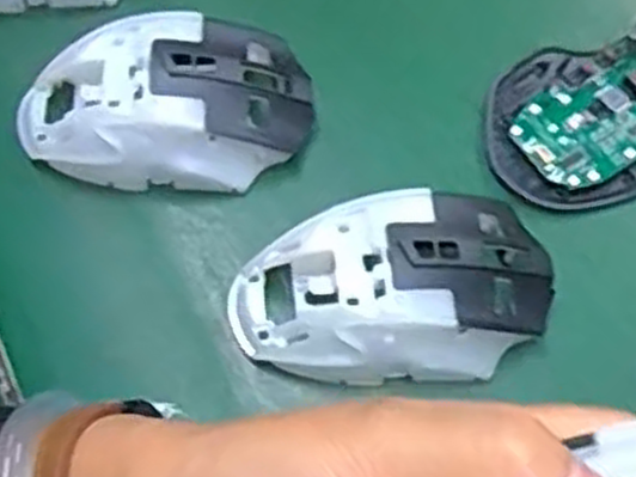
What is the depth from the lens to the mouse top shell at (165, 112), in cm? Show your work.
Edge pixels: (20, 101), (313, 106)
Actual size parallel to the image plane ~ 11.6 cm
Size in pixels = sqrt((313 - 20)**2 + (106 - 101)**2) = 293 px
Focal length ~ 950 px
Distance = focal length * actual size / size in pixels = 950 * 11.6 / 293 = 37.6 cm
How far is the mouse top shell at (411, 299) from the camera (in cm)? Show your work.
Edge pixels: (227, 295), (553, 279)
Actual size parallel to the image plane ~ 11.8 cm
Size in pixels = sqrt((553 - 227)**2 + (295 - 279)**2) = 326 px
Distance = focal length * actual size / size in pixels = 950 * 11.8 / 326 = 34.4 cm
